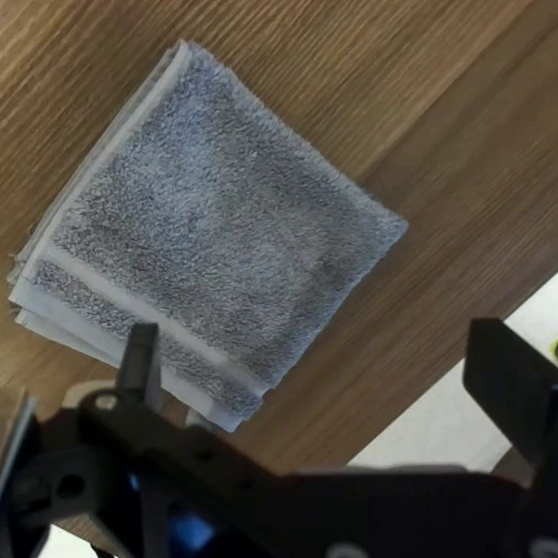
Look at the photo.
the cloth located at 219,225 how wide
16 centimetres
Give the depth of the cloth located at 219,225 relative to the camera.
30 centimetres
